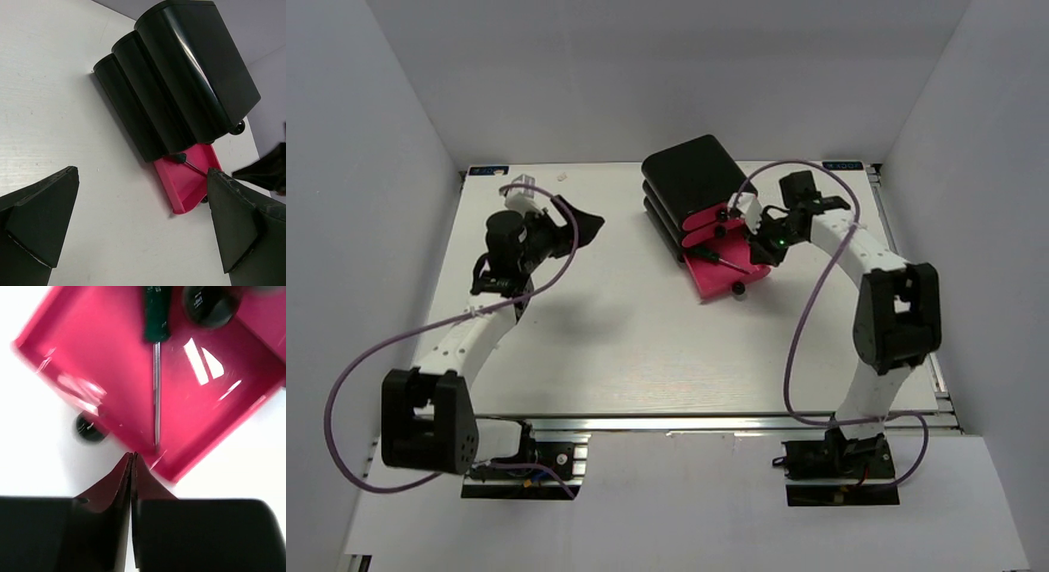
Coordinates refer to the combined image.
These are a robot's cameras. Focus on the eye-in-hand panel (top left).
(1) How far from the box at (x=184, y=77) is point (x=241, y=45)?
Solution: 21.5 in
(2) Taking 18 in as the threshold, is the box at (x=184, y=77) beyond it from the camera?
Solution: Nope
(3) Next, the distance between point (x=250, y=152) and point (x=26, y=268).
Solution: 29.4 in
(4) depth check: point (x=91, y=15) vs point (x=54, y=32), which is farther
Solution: Point (x=91, y=15)
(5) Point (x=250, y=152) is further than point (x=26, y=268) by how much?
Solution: 25.1 in
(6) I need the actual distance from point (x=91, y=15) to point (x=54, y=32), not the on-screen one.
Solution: 4.2 in
